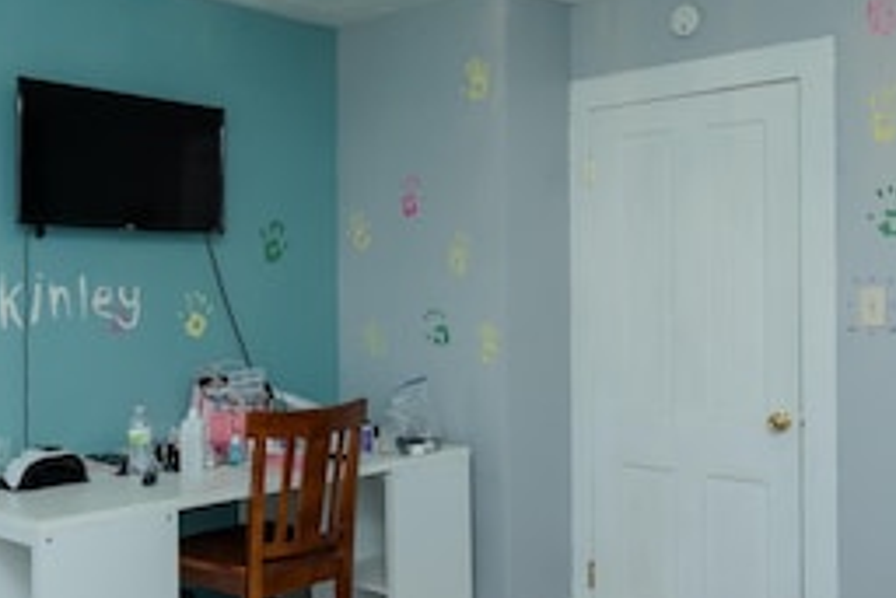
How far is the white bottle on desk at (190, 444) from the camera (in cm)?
312.9
